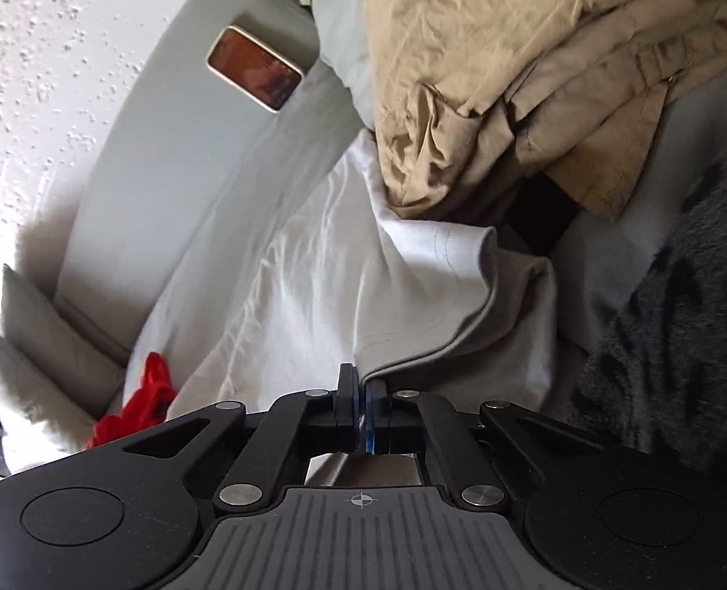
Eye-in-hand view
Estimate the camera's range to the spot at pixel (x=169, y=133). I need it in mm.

558

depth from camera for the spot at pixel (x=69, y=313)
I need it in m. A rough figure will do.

0.79

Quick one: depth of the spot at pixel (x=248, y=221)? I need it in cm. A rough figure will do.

49

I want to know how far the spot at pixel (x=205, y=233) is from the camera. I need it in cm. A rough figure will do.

64

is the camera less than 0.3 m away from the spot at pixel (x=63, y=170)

No.

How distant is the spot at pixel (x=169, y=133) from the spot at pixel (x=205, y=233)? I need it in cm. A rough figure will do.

18

